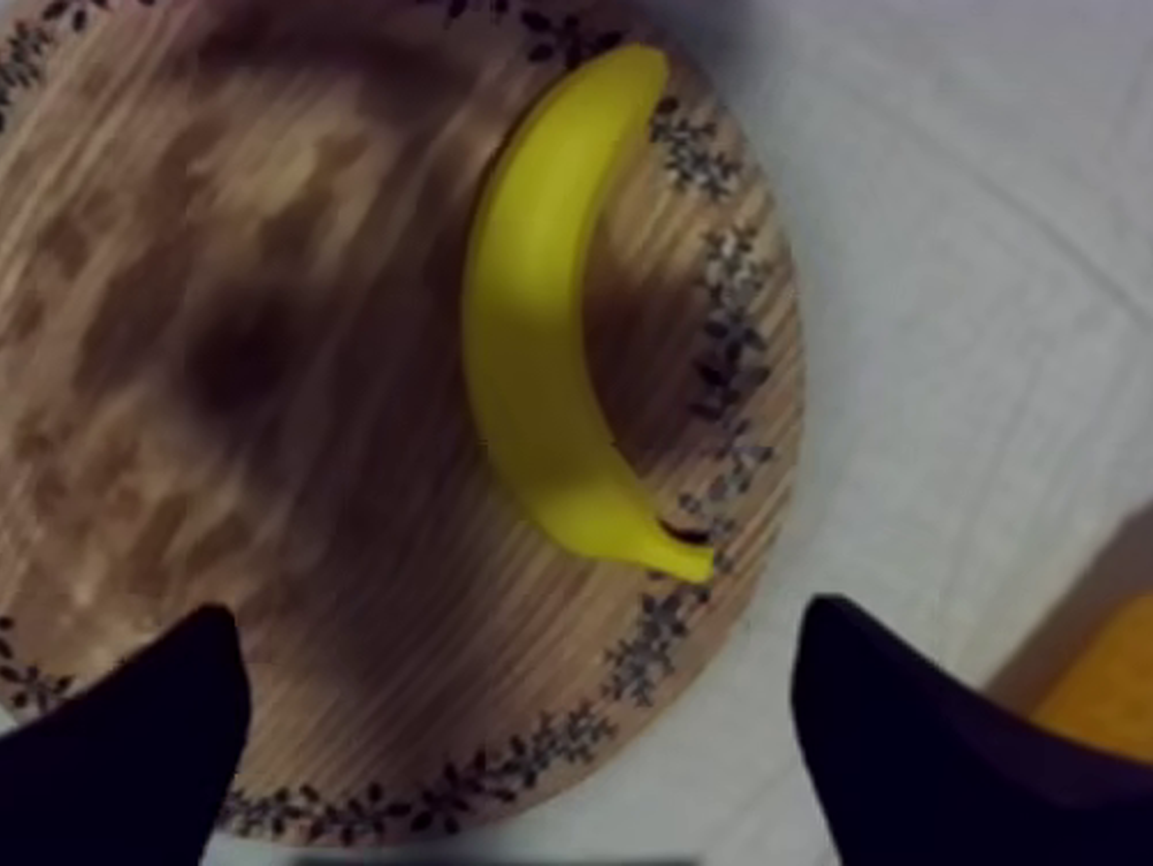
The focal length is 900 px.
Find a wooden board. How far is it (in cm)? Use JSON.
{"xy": [171, 436], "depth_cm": 25.3}
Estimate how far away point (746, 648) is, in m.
0.28
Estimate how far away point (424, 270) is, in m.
0.25
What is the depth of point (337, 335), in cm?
25.1
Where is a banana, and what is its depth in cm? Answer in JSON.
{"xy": [569, 480], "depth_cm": 23.2}
